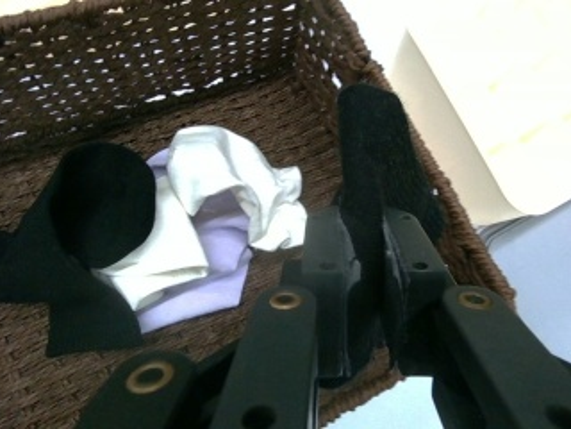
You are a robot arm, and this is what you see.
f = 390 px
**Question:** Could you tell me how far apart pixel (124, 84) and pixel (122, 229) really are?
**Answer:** 12 cm

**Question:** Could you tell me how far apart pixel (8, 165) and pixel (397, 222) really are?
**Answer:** 33 cm

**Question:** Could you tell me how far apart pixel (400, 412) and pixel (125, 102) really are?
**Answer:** 33 cm

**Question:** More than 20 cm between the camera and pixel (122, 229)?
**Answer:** Yes

